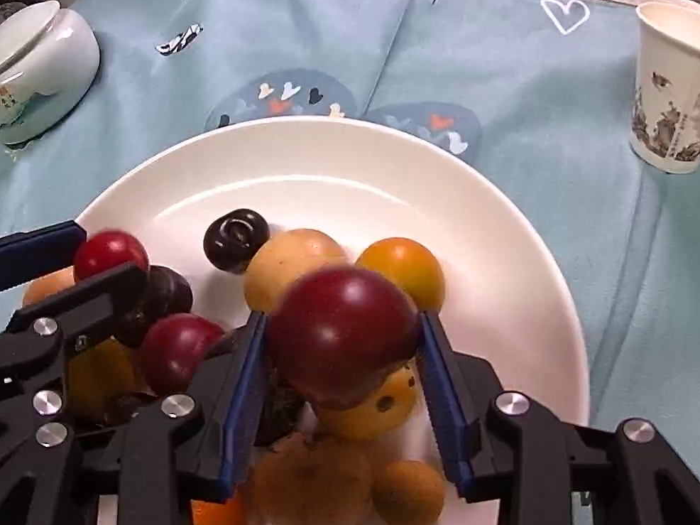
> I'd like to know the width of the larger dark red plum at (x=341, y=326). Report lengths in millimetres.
approx. 39 millimetres
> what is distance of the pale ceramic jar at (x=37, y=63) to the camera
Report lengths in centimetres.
approx. 26.7 centimetres
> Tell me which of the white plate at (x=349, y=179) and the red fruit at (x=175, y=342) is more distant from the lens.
the white plate
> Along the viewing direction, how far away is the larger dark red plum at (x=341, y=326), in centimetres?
approx. 10.6 centimetres
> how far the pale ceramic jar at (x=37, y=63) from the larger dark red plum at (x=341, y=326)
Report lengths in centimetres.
approx. 32.5 centimetres
